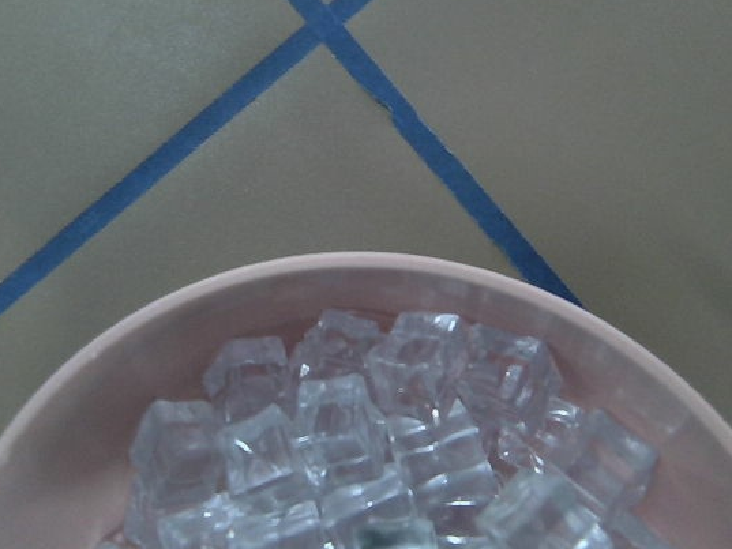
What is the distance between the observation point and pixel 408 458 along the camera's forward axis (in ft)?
0.58

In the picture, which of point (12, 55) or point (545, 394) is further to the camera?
point (12, 55)

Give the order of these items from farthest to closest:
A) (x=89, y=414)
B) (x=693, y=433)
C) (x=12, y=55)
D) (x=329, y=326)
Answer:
(x=12, y=55) → (x=329, y=326) → (x=89, y=414) → (x=693, y=433)

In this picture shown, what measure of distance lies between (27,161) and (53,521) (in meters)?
0.14

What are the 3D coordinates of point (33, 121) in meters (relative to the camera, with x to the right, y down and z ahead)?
(-0.134, -0.062, 0.248)

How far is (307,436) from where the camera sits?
0.586 feet

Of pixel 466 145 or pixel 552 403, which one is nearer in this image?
pixel 552 403

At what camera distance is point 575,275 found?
23.1cm

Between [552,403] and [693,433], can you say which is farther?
[552,403]

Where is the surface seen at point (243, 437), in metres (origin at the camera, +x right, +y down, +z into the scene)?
(-0.035, 0.046, 0.179)

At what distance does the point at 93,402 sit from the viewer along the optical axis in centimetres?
16.1

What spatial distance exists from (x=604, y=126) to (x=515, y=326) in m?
0.11

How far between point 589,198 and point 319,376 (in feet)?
0.40

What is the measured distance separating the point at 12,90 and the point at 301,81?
0.390 ft

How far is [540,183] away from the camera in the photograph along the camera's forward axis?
233 millimetres

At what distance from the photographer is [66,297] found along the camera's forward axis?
0.804 ft

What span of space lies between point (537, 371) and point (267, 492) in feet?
0.27

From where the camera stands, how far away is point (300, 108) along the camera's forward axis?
240 millimetres

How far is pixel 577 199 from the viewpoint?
0.23 meters

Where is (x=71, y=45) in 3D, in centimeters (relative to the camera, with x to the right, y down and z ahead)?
(-11.9, -9.2, 24.7)

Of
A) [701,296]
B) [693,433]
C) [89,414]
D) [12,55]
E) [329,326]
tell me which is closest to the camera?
[693,433]

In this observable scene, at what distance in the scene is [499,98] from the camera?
0.770 feet

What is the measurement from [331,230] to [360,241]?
0.038 feet
